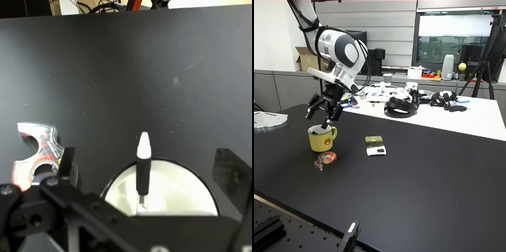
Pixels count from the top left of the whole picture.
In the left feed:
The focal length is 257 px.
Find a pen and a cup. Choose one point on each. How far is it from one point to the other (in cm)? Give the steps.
Pen: at (143, 175), depth ≈ 19.5 cm
Cup: at (181, 189), depth ≈ 20.2 cm
Gap in the image plane ≈ 3.3 cm
Depth gap = 20.2 - 19.5 = 0.7 cm
Straight-line distance = √(gap in the image plane² + depth gap²) = √(3.3² + 0.7²) = 3.4 cm
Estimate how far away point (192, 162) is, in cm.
30.5
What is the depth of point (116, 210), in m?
0.089
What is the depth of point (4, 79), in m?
0.306
